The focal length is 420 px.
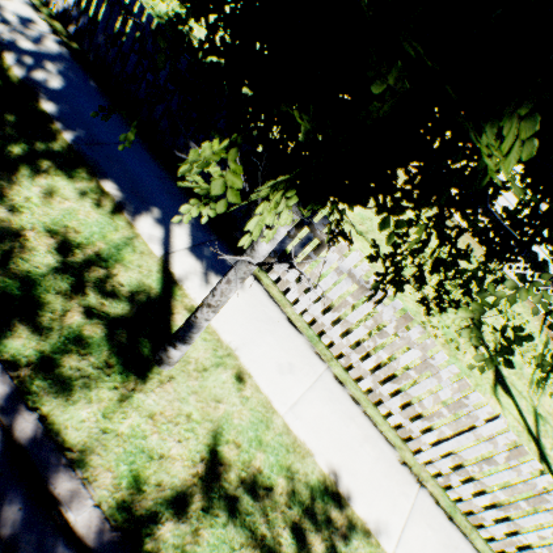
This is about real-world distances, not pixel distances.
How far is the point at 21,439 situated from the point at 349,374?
394 cm

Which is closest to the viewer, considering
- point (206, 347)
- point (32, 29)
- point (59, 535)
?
point (59, 535)

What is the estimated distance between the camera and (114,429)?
3.34 meters

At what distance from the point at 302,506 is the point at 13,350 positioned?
286cm

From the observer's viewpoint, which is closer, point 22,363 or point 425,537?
point 22,363

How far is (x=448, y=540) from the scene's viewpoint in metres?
4.78

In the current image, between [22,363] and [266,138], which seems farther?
[22,363]

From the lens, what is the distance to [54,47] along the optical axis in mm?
6080

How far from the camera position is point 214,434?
3.83 metres

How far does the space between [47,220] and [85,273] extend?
2.23 ft

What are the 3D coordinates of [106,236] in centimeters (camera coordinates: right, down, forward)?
(-182, -42, 451)

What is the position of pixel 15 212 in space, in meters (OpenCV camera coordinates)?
(-2.49, -0.60, 4.02)

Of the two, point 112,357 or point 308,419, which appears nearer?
point 112,357

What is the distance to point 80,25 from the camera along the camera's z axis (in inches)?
255

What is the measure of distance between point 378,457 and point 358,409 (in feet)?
1.96

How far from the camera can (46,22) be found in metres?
6.35

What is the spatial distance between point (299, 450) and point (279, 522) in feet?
2.47

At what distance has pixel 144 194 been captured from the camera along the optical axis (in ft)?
17.4

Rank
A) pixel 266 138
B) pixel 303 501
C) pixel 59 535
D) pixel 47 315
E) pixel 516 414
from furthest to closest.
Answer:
pixel 516 414 > pixel 303 501 > pixel 47 315 > pixel 59 535 > pixel 266 138

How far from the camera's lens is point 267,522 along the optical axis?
142 inches

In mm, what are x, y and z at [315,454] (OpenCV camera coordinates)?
(409, 1883, 4390)

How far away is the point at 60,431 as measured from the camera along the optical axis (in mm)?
3098

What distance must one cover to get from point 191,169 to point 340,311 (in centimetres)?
413
